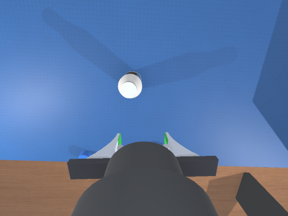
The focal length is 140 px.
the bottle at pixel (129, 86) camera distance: 26 centimeters
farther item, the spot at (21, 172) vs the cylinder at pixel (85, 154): the spot at (21, 172)
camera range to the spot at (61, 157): 45 centimeters
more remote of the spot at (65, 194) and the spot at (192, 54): the spot at (65, 194)
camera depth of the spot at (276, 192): 137 centimeters
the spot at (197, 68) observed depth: 37 centimeters
